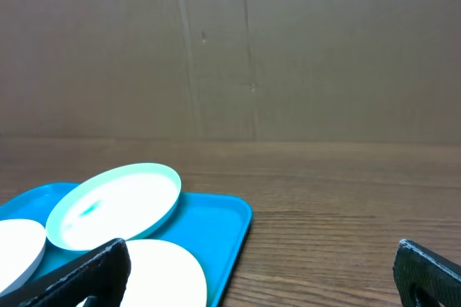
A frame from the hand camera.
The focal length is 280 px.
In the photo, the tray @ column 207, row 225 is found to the left of the gripper.
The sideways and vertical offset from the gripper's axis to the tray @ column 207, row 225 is 0.077 meters left and 0.184 meters down.
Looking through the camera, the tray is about 0.389 meters away.
